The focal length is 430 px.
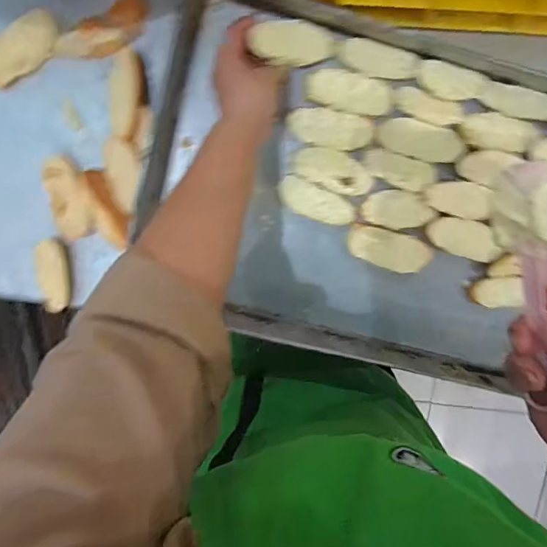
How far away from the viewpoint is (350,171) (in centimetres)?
48.8

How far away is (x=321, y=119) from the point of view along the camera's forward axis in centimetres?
47.8

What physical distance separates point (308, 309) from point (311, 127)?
8.87 inches

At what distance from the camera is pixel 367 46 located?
45.0cm

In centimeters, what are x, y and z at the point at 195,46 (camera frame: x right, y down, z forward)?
(-8.3, -25.9, 47.7)

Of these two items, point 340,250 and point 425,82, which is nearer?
point 425,82

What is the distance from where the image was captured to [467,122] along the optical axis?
46.8 centimetres

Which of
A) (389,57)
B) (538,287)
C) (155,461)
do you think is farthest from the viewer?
(389,57)

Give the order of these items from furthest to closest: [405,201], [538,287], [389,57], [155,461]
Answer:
1. [405,201]
2. [389,57]
3. [538,287]
4. [155,461]

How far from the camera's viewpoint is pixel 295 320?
0.546 metres

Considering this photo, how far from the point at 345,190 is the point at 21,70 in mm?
387

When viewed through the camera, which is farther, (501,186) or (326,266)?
(326,266)

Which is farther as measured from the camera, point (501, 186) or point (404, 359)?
point (404, 359)

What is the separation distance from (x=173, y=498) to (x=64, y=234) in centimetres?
41.2

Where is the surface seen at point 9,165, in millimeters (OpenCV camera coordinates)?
(-310, -134, 550)

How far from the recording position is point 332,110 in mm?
473

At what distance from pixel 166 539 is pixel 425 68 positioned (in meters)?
0.485

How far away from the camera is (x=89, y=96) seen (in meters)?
0.512

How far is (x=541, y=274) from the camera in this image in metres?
0.304

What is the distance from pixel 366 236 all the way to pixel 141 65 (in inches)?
12.78

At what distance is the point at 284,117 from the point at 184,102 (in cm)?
11.7

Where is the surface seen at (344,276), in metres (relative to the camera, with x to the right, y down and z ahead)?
(0.097, 0.001, 0.541)

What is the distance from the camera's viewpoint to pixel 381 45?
44.7 centimetres
